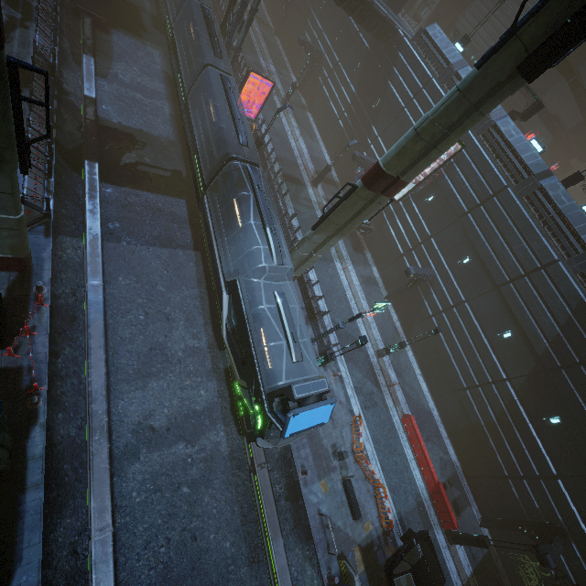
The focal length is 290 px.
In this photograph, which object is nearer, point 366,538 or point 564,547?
point 366,538

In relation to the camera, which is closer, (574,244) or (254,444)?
(254,444)

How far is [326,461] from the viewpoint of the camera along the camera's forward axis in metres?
16.3

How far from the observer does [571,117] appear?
3416 cm

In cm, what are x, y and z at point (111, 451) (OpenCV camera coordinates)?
(-753, 658, 1214)

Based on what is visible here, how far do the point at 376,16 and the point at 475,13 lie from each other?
51.8 ft

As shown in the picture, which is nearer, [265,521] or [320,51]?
[265,521]

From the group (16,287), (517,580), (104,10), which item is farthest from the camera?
(104,10)

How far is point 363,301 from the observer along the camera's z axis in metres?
25.1

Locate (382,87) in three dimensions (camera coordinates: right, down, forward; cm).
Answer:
(869, -2001, 2852)

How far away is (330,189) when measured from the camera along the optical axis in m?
30.8

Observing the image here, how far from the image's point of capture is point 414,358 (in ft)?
83.9

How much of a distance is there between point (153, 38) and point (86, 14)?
592 cm

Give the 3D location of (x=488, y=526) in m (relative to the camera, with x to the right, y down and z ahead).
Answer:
(13.58, 16.19, 20.36)

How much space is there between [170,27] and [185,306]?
24142mm

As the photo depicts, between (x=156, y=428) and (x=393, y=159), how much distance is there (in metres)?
15.9

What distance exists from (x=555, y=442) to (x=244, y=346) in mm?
20484

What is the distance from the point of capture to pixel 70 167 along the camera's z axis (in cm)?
1644

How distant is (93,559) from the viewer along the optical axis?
10.0 meters

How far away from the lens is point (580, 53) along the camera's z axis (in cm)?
2778

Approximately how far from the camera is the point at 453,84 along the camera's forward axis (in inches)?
933

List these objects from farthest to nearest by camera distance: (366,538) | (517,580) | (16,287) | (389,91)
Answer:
(389,91), (517,580), (366,538), (16,287)

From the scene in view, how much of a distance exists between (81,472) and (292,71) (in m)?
47.5
